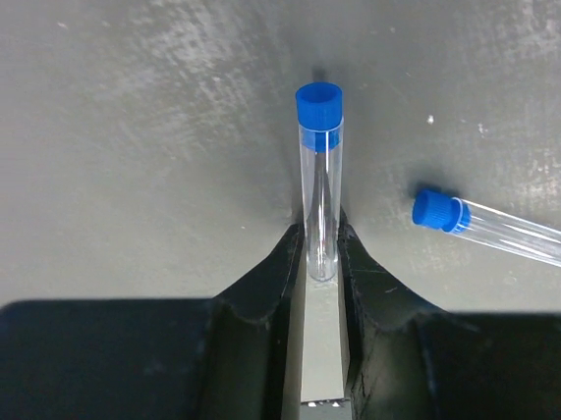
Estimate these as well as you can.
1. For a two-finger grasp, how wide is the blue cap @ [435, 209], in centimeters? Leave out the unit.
1.2
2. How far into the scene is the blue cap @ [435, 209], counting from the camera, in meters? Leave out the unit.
0.128
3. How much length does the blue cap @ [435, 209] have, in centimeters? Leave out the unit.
1.9
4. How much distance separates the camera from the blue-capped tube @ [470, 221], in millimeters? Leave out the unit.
143
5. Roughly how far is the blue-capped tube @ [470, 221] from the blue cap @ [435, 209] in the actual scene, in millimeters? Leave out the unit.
24
